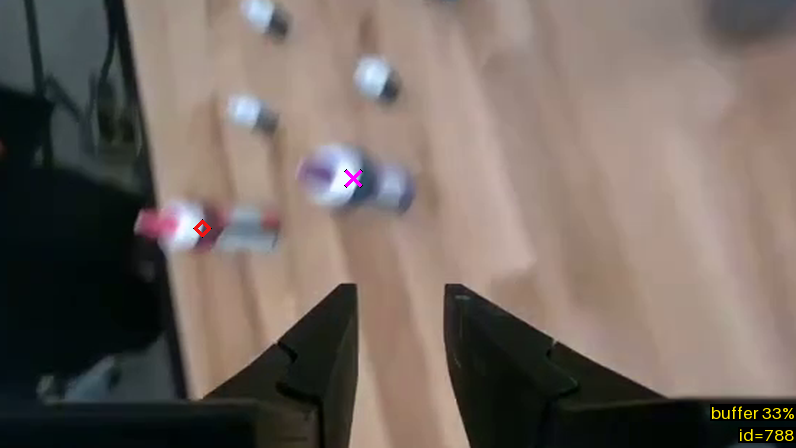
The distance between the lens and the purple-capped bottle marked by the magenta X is 9.8 inches.
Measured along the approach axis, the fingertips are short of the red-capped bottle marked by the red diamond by 7.5 inches.
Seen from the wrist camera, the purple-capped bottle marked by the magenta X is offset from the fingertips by 0.6 inches left.
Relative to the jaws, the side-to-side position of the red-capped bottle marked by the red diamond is 4.6 inches left.
